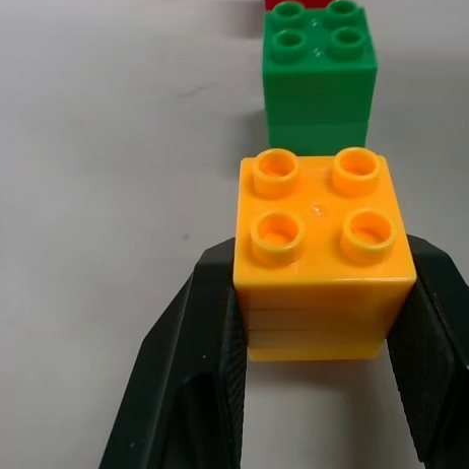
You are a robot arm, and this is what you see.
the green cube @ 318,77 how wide 1.3 in
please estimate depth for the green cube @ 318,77 4.5 in
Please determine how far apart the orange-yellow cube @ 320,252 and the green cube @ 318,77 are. 2.4 in
